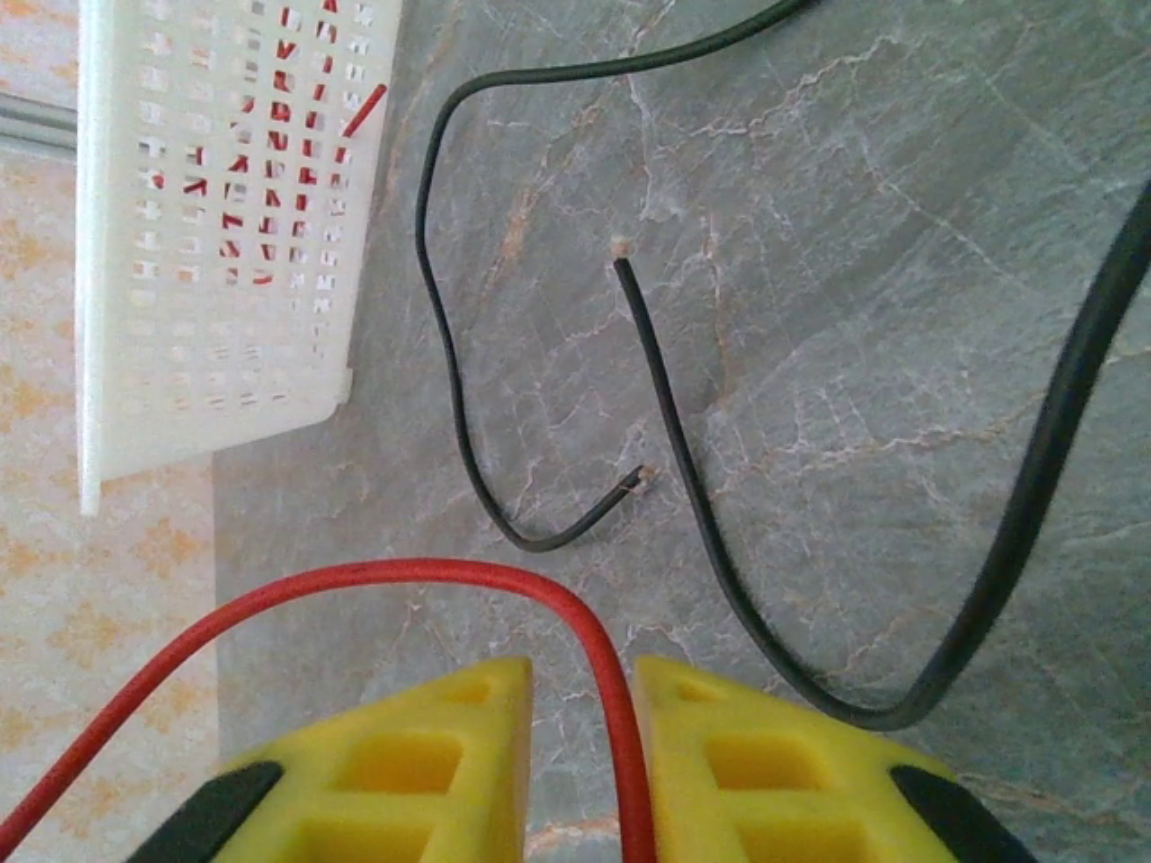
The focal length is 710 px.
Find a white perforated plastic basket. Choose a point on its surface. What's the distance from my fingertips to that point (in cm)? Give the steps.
Where the fingertips would meet: at (585, 690), depth ≈ 9.3 cm
White perforated plastic basket: at (225, 196), depth ≈ 26.8 cm
Forward = object depth - fingertip depth = 26.8 - 9.3 = 17.5 cm
Right of the fingertips ≈ -13.8 cm
Down from the fingertips ≈ -12.3 cm
Distance = √(forward² + right² + down²) = √(17.5² + (-13.8)² + (-12.3)²) = 25.5 cm
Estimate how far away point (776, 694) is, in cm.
13.7
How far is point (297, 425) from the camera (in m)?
0.328
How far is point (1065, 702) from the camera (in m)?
0.097
